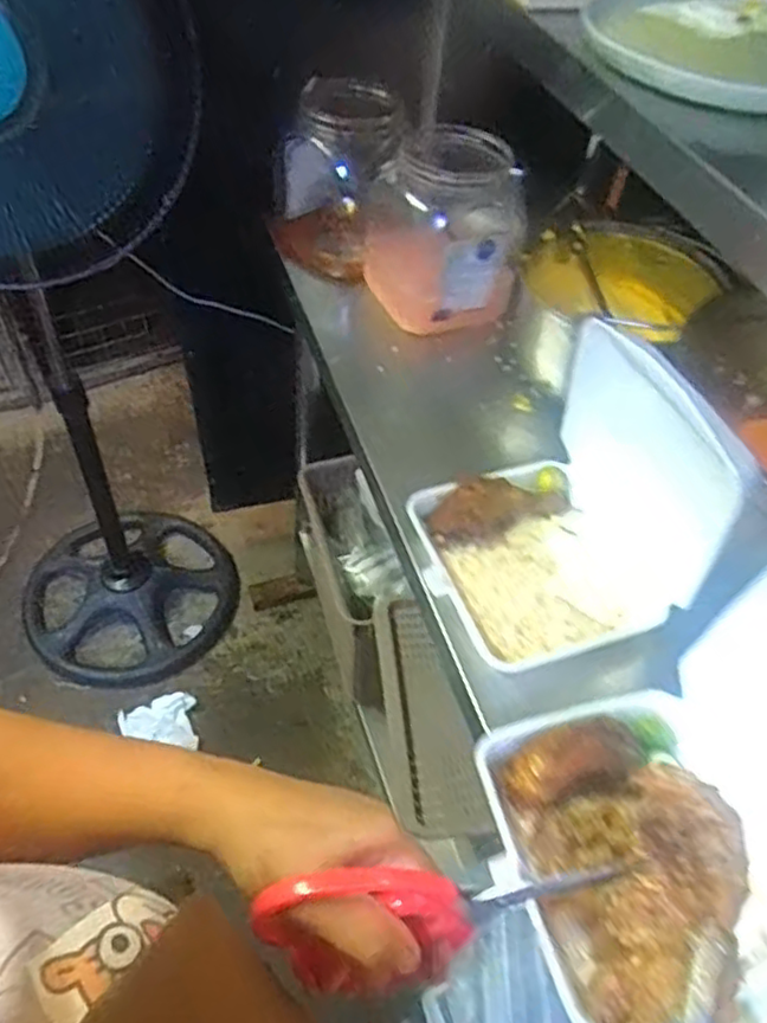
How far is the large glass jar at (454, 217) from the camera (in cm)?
81.3
